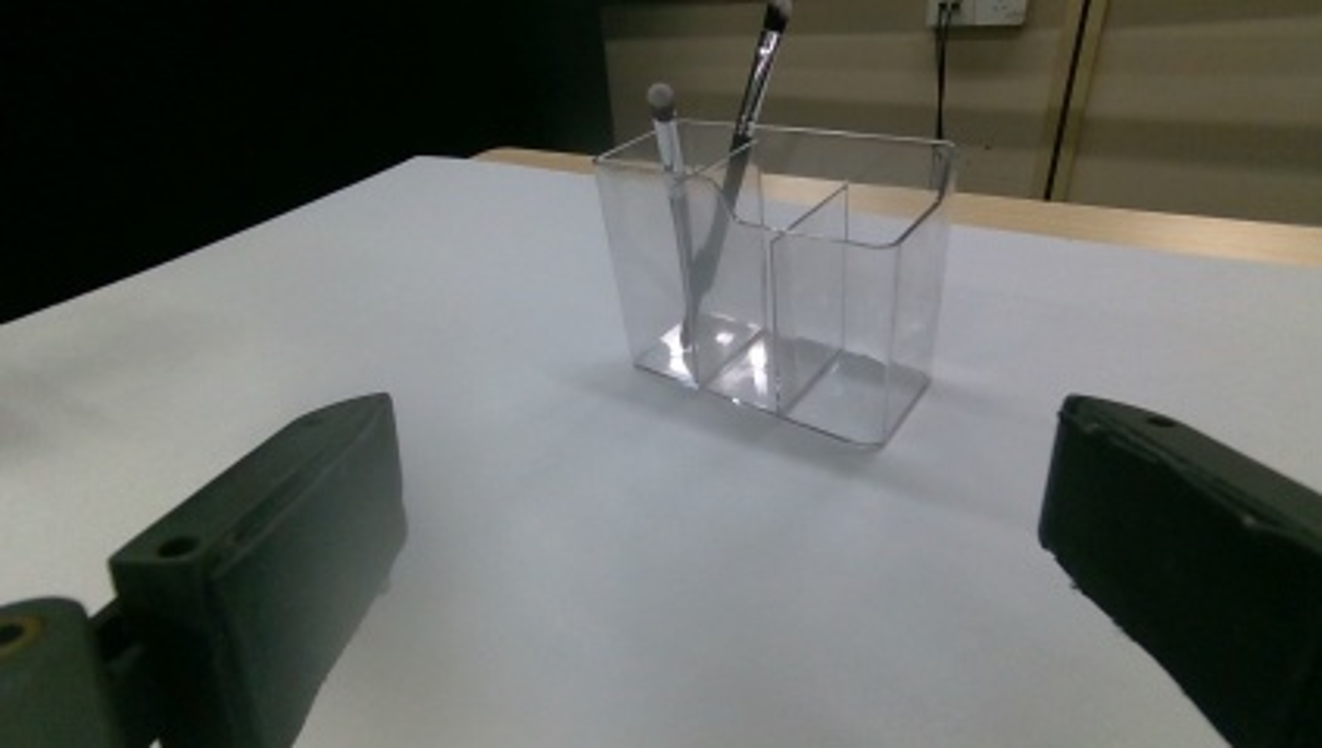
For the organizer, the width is 13.3 cm.
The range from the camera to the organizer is 23.3 cm.
